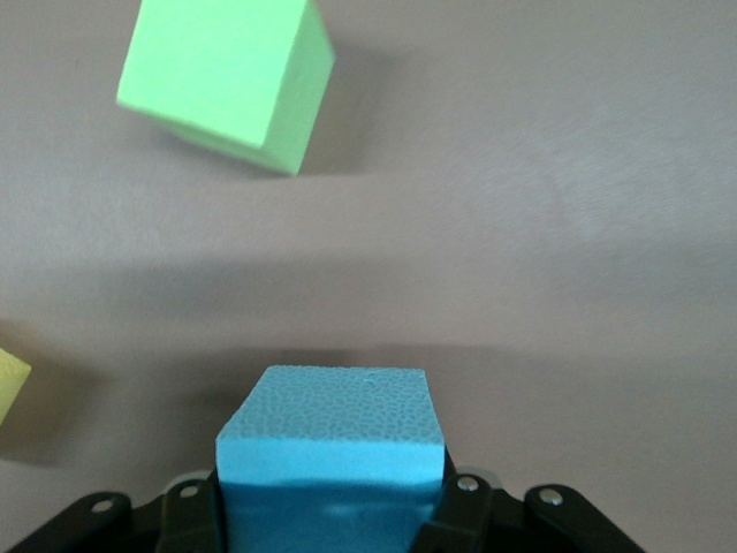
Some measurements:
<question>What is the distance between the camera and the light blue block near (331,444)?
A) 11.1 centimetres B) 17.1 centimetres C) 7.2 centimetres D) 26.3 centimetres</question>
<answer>A)</answer>
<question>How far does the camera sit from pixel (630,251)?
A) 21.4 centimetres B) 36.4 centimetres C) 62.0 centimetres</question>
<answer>A)</answer>
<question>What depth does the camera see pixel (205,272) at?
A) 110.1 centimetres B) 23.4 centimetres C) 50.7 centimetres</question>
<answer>B)</answer>
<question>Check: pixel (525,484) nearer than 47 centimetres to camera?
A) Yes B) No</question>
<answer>A)</answer>
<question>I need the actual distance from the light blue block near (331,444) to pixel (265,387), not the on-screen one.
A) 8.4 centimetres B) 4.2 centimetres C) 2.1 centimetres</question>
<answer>B)</answer>
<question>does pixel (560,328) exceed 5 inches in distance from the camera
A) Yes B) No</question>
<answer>A)</answer>
